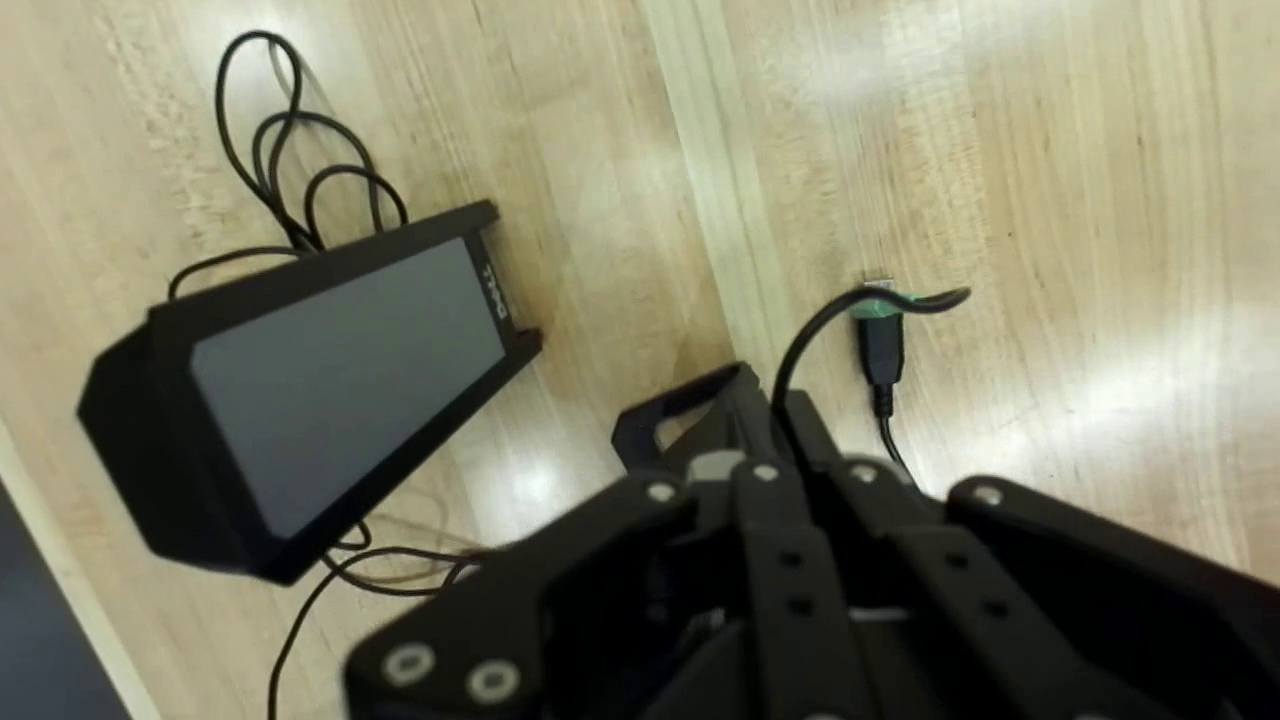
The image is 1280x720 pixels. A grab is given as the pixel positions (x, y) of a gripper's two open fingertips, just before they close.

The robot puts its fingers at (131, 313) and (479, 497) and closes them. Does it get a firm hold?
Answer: No

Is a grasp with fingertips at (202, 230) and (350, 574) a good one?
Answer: Yes

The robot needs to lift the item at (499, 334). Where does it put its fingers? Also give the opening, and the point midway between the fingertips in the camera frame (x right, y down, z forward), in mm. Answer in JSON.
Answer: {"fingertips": [[200, 231], [319, 574]], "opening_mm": 86, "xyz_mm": [-88, 13, 171]}

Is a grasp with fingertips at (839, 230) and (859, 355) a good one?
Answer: Yes

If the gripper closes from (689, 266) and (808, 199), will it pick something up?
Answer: No

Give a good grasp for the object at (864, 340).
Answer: [[818, 243], [935, 401]]

